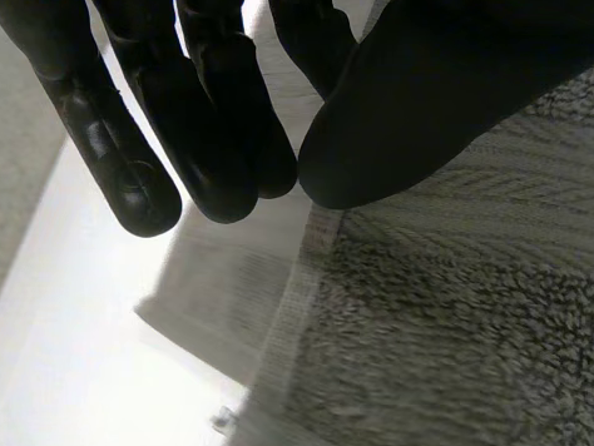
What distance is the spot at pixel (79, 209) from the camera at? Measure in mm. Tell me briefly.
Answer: Estimated at 532 millimetres.
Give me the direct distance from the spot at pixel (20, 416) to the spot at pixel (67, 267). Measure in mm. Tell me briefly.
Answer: Just about 147 millimetres.
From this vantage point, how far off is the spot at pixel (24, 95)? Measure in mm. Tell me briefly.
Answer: It's 608 millimetres away.
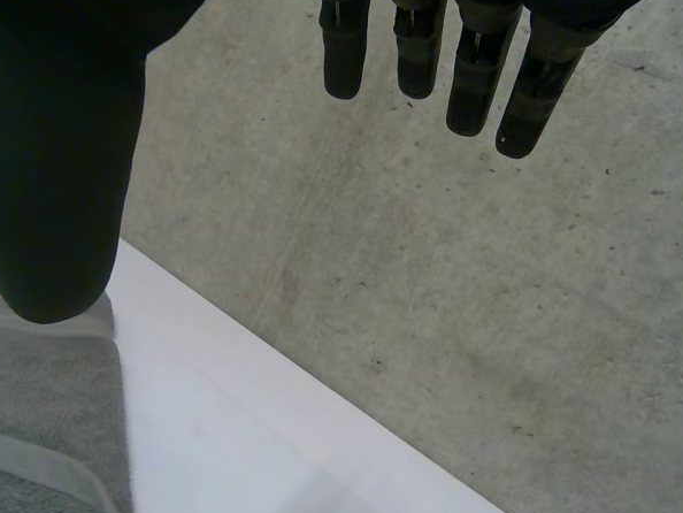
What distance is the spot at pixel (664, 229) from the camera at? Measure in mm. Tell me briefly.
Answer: Estimated at 533 millimetres.
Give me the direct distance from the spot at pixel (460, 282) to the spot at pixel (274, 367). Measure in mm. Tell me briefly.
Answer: Just about 300 millimetres.
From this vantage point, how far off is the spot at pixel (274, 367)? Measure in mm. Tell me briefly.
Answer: It's 679 millimetres away.
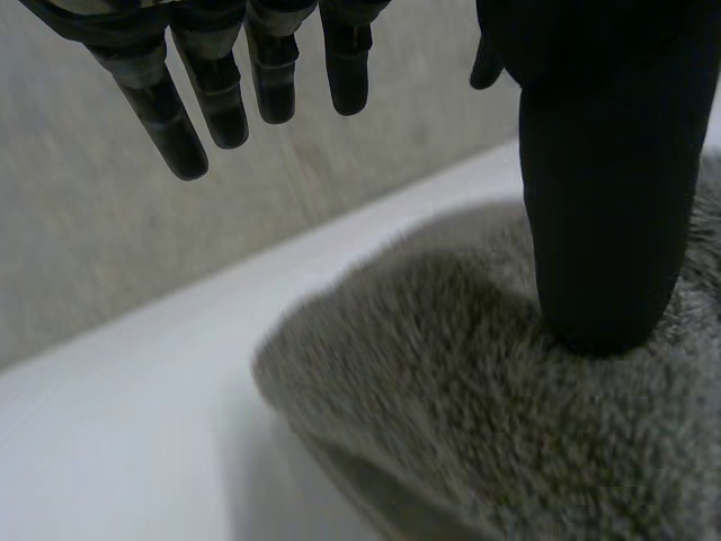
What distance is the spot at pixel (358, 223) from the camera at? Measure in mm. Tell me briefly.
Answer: Estimated at 630 millimetres.
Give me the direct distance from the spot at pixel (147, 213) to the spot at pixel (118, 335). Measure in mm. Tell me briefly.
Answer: Just about 163 millimetres.
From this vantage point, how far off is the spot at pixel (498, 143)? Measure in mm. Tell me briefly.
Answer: It's 768 millimetres away.
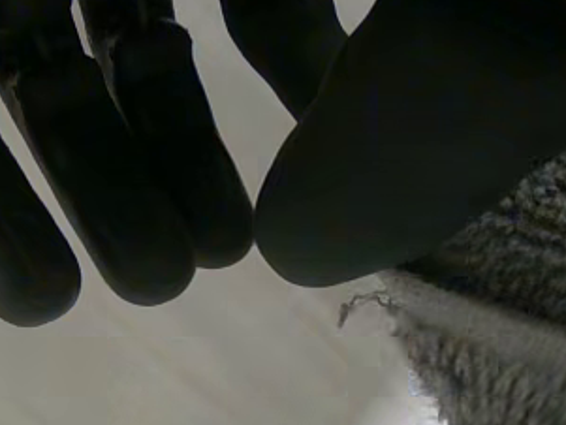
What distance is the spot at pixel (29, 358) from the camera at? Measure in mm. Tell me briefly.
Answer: Estimated at 511 millimetres.
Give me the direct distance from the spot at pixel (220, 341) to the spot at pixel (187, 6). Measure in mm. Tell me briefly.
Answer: Just about 261 millimetres.
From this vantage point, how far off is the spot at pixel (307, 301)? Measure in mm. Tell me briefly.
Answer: It's 589 millimetres away.
